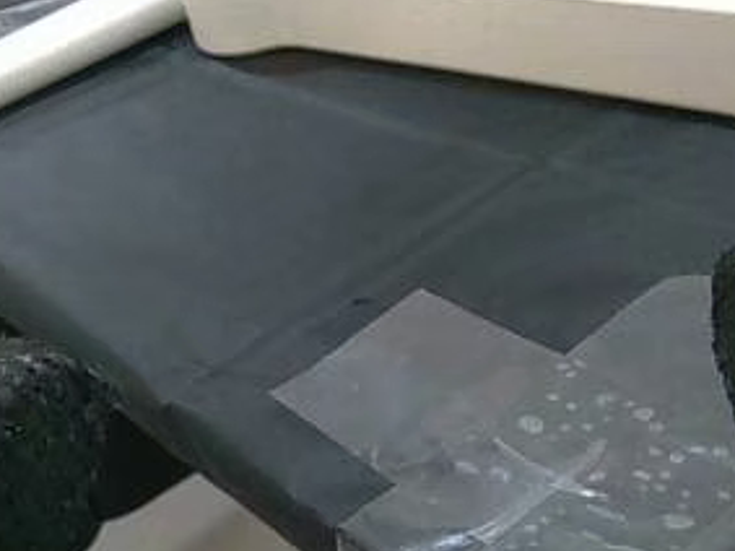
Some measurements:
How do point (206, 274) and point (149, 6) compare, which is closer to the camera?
Point (206, 274) is closer.

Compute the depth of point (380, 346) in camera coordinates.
It's 27 centimetres away.

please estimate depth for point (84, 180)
Roughly 39 centimetres from the viewpoint.

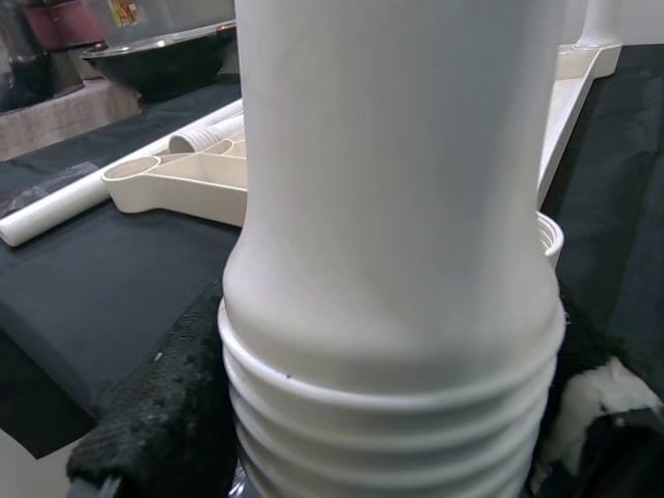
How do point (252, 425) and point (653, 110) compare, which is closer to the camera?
Point (252, 425) is closer.

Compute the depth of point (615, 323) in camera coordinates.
It's 20 centimetres away.

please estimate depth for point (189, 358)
Roughly 6 centimetres from the viewpoint.

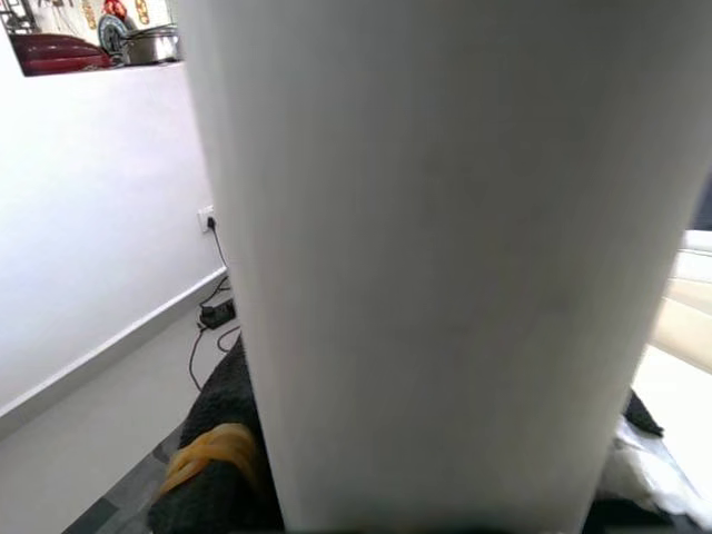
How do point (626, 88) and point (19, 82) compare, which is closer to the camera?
Point (626, 88) is closer.

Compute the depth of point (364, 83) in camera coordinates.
It's 4 centimetres away.

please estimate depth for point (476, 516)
Roughly 6 centimetres from the viewpoint.

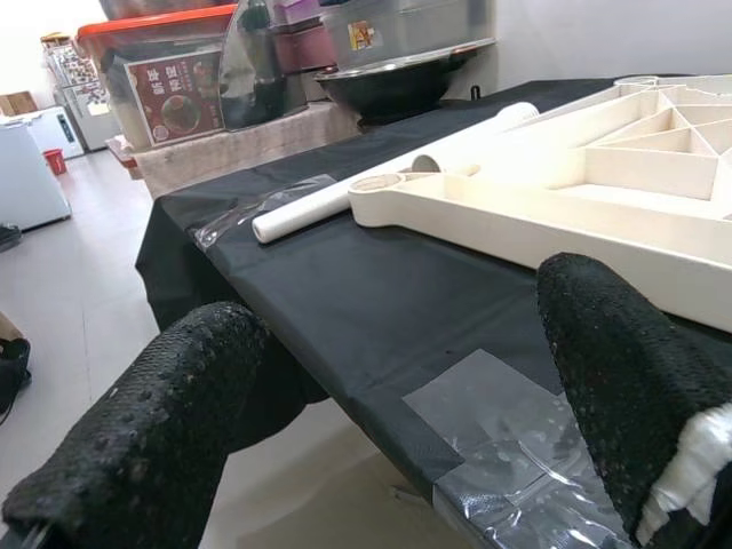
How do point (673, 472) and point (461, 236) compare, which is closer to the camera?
Point (673, 472) is closer.

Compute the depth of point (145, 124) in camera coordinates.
It's 106 centimetres away.

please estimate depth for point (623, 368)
Roughly 7 centimetres from the viewpoint.

